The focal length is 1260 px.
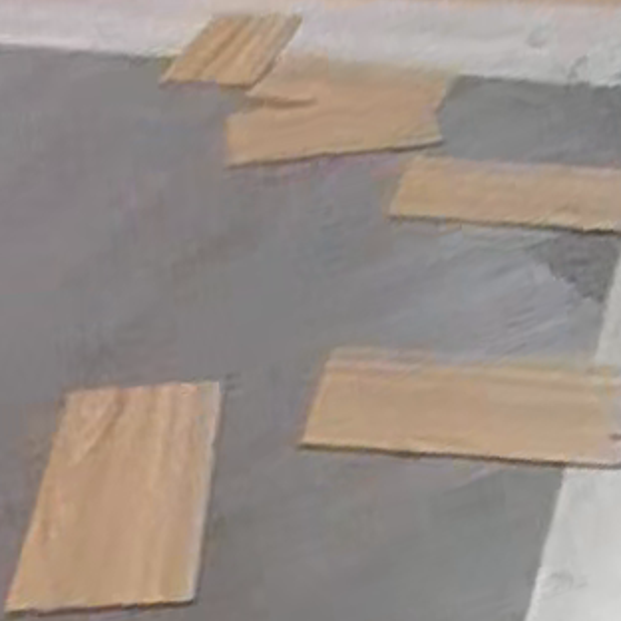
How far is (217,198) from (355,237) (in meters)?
0.185

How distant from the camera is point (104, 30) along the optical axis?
2073 mm

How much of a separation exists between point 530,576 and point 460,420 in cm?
20.7

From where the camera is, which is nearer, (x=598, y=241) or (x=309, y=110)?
(x=598, y=241)

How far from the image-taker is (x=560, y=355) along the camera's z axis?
121.3cm

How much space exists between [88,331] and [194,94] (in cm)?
50.8

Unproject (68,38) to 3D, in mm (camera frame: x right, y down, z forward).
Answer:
(-401, -451, 2097)

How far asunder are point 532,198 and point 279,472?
1.774 ft

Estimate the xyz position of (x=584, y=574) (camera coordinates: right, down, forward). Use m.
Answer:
(0.209, 0.201, 0.955)

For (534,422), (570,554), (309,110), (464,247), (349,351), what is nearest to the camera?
(570,554)

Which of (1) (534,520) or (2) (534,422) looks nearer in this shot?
(1) (534,520)

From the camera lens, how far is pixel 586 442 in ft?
3.722

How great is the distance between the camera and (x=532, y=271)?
1.396m

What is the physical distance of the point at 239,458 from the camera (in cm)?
114.4

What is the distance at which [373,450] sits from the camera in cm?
113.8

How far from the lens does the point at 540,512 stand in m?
1.034

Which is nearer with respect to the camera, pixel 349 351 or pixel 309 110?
pixel 349 351

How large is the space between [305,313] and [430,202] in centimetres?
19.6

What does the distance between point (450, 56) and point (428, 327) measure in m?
0.609

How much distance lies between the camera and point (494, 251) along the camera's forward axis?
141.9 centimetres

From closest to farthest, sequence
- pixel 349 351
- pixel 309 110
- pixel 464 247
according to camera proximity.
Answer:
1. pixel 349 351
2. pixel 464 247
3. pixel 309 110

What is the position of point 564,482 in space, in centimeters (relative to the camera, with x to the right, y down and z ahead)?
(21.3, 14.4, 104.9)

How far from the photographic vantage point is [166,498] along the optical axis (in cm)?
114.3
